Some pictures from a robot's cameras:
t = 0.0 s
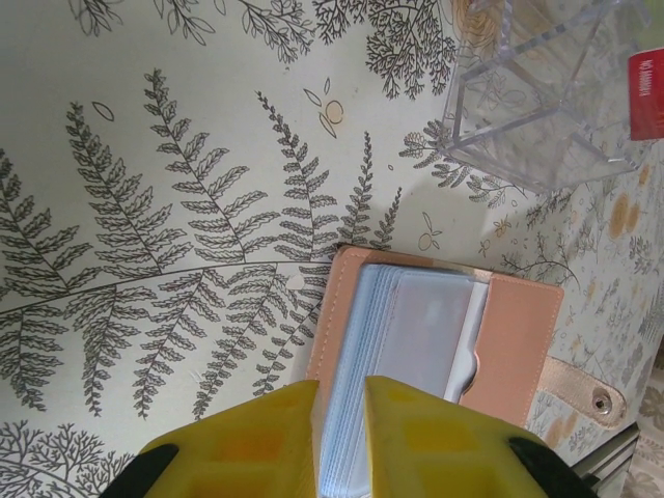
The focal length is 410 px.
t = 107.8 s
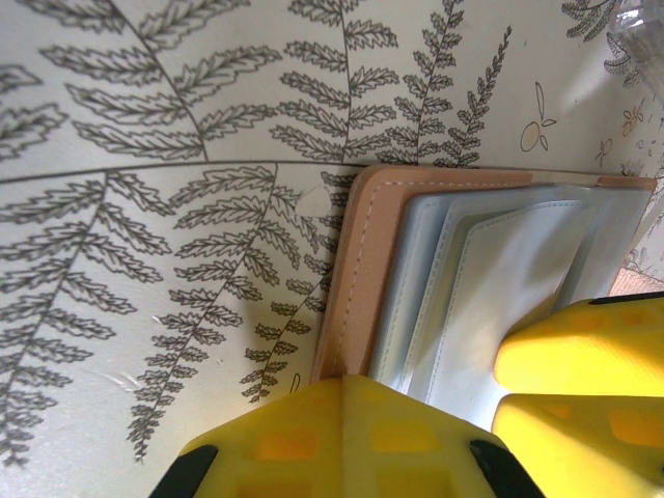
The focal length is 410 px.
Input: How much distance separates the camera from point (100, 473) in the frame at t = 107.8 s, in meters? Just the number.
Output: 0.068
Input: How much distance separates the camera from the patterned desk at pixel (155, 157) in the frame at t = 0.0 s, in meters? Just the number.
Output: 0.102
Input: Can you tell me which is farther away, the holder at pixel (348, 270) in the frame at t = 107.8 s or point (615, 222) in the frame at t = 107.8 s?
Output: point (615, 222) in the frame at t = 107.8 s
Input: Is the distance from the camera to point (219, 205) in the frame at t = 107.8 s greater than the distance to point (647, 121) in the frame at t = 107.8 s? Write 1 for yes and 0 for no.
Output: 0
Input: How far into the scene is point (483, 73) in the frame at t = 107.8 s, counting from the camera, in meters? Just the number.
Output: 0.086
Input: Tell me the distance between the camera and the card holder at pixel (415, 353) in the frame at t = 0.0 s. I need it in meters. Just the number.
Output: 0.163
